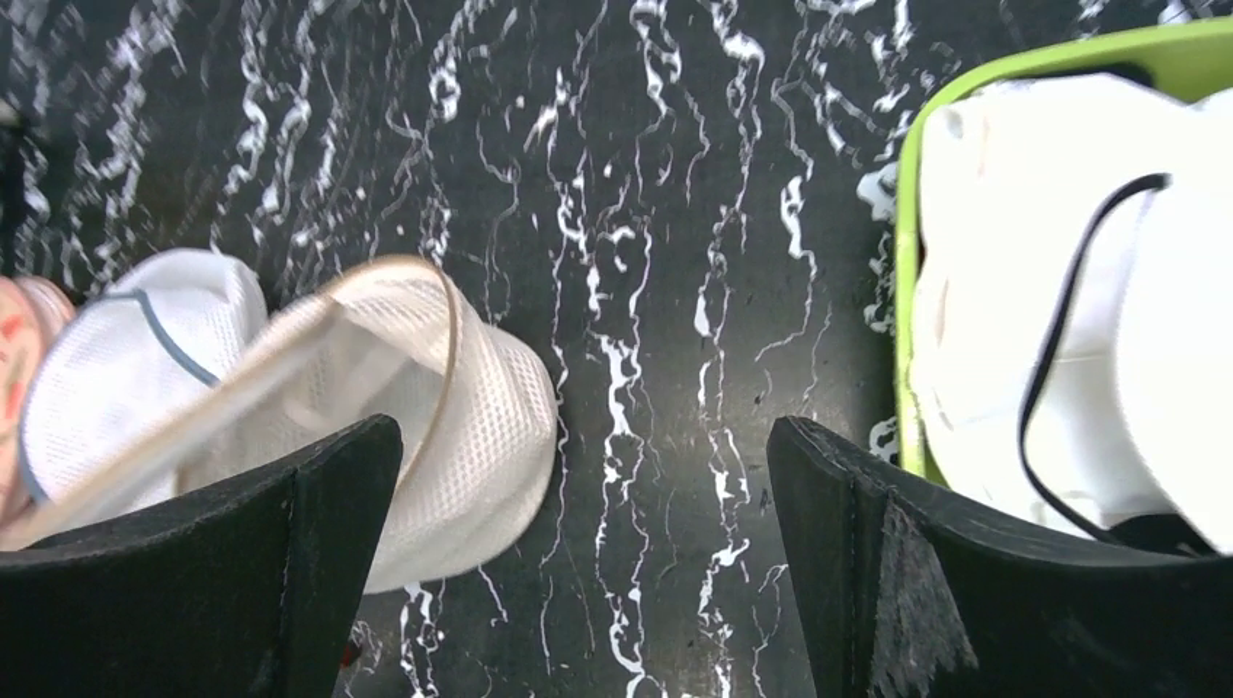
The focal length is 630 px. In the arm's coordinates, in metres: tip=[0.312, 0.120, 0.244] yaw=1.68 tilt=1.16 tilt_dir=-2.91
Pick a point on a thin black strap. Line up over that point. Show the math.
Thin black strap: at (1153, 182)
Where the gripper would land: (701, 485)
Offset right in the image ≈ 0.164 m
Offset up in the image ≈ 0.078 m
Image right, in the arm's axes = (cos(yaw), sin(yaw)) = (cos(1.68), sin(1.68)) = (-0.109, 0.994)
Image up, in the arm's axes = (-sin(yaw), cos(yaw)) = (-0.994, -0.109)
Move = offset right × image right + offset up × image up = 0.164 × (-0.109, 0.994) + 0.078 × (-0.994, -0.109) = (-0.095, 0.155) m
Goal = tip + move = (0.312, 0.120) + (-0.095, 0.155) = (0.217, 0.275) m
Length of the move = √((-0.095)² + 0.155²) = 0.182 m
Lined up already (within 0.02 m)? 0.182 ≥ 0.02, so no
